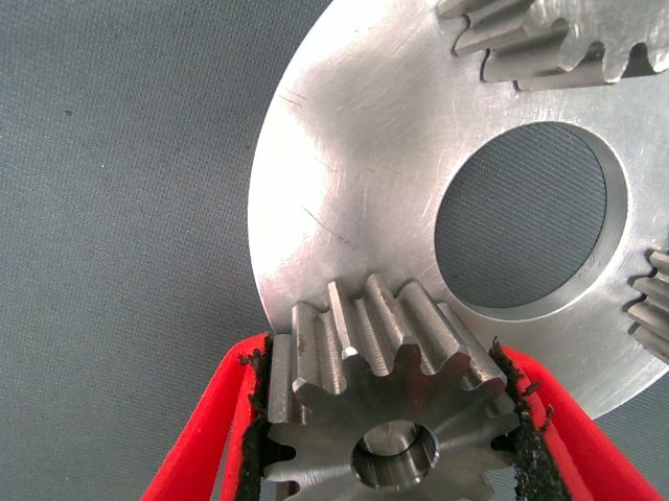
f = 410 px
the larger gear at <387, 401> depth: 0.07 metres
the round metal plate at <345, 199> depth: 0.09 metres
the spot at <177, 111> depth: 0.09 metres
